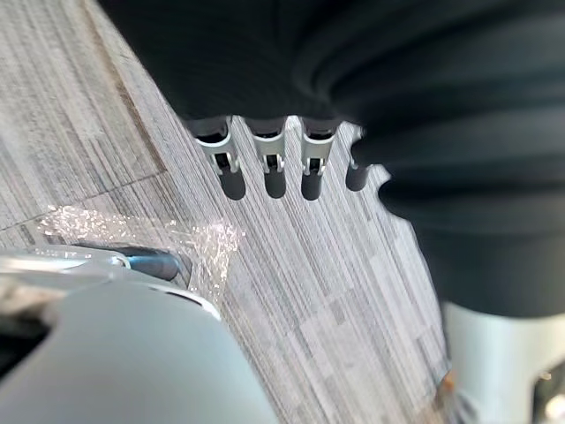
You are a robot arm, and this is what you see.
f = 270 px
Q: Depth of pixel (273, 312) from the viewer?
A: 57.5 cm
Q: Estimate the camera's range to pixel (340, 396).
A: 65.9 cm
Q: pixel (121, 33) vs pixel (508, 91), which is further away
A: pixel (121, 33)
Q: Depth of pixel (342, 382) minus depth of pixel (428, 224)?
A: 59.5 cm
